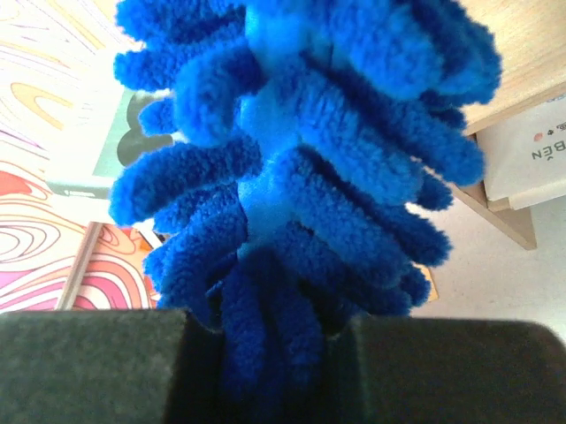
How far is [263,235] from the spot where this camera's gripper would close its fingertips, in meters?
0.056

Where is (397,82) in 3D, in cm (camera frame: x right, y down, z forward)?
(2.2, -2.6, 6.8)

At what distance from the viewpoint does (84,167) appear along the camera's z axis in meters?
0.338

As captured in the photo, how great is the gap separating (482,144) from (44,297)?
33.72 inches

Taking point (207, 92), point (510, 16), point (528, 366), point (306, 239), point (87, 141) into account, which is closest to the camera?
point (528, 366)

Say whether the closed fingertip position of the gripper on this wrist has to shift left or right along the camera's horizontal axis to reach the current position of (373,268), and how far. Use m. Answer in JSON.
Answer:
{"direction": "right", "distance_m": 0.023}

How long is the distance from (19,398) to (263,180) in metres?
0.067

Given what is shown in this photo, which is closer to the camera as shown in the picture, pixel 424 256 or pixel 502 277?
pixel 424 256

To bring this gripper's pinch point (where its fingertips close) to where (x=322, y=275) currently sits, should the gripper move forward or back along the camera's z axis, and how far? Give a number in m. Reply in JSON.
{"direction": "back", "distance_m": 0.060}

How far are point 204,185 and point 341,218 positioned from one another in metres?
0.034

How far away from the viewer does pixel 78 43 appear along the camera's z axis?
0.639 m

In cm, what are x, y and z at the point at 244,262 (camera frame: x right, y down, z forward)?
(-1.0, 1.3, 9.7)

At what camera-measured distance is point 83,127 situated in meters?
0.357

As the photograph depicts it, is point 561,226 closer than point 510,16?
No

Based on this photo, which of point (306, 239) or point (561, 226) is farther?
point (561, 226)

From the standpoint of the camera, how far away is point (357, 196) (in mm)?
89

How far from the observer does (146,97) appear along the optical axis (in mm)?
366

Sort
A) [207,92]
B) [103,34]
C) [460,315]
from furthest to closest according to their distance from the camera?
[103,34]
[460,315]
[207,92]

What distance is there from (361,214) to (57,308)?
85.9 cm

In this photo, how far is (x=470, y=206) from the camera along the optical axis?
341 millimetres

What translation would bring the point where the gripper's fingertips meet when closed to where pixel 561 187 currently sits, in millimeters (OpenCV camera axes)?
(238, -41, 144)

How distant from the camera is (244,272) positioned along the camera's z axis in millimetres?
91

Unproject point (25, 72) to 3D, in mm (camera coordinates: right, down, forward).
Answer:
(-509, -283, 687)

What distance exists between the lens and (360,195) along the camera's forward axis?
0.089 metres

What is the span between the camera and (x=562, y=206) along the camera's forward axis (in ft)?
1.321

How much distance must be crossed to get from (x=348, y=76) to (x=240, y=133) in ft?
0.094

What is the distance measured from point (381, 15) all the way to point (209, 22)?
43mm
